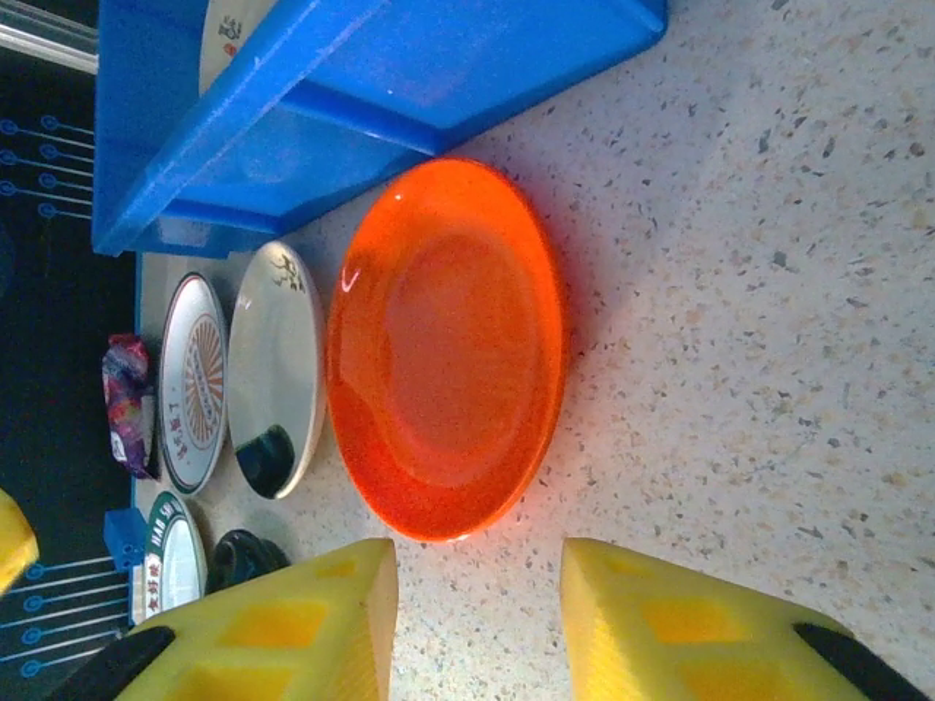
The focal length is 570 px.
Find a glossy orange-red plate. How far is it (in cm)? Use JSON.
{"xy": [449, 336], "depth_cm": 23.9}
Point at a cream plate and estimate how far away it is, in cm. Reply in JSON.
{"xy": [278, 327], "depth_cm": 37.4}
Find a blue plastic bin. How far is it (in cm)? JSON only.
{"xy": [342, 94], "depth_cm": 18.5}
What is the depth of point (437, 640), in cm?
24.3
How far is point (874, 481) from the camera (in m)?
0.129
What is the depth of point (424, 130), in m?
0.219
